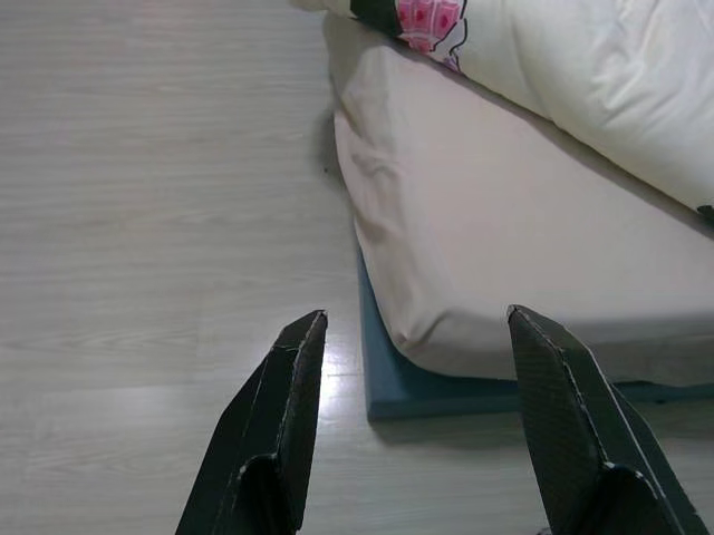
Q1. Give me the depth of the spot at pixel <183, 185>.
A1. 89.7 cm

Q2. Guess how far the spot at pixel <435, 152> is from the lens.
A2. 43.0 cm

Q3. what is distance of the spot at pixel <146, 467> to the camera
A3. 68.4 cm

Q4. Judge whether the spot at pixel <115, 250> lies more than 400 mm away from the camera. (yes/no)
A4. Yes

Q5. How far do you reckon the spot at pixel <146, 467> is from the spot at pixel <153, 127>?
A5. 66.8 cm

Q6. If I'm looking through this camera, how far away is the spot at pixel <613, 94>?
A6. 38.0 cm

